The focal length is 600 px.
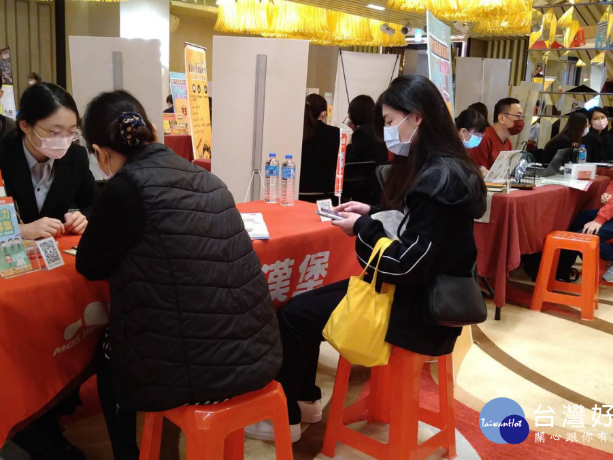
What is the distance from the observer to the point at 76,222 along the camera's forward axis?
216cm

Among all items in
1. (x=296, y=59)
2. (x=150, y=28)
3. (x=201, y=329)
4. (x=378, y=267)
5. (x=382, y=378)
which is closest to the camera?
(x=201, y=329)

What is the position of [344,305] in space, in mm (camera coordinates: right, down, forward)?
(126, 251, 2011)

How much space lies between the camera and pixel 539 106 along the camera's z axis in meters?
7.89

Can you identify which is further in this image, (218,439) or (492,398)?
(492,398)

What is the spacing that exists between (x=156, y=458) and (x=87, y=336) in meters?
0.43

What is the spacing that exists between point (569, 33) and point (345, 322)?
651cm

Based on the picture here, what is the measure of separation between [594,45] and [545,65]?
59cm

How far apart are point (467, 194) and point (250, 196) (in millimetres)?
2212

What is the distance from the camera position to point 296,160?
3.80m

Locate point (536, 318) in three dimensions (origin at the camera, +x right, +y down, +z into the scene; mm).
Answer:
(1502, 581, 4015)

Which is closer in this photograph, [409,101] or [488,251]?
[409,101]

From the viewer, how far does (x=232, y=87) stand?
12.2 ft

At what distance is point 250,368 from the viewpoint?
159 centimetres

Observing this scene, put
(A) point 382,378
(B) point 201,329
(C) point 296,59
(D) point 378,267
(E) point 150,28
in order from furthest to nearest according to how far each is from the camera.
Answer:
(E) point 150,28, (C) point 296,59, (A) point 382,378, (D) point 378,267, (B) point 201,329

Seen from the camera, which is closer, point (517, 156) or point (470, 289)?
point (470, 289)

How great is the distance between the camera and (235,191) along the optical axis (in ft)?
12.8

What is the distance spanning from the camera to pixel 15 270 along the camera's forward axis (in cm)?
166

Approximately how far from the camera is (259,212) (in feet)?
9.06

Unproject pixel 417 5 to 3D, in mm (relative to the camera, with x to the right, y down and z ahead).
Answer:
(1080, -2198, 5934)

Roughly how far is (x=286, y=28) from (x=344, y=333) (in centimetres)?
687

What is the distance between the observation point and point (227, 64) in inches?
145

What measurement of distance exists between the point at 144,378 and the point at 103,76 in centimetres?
284
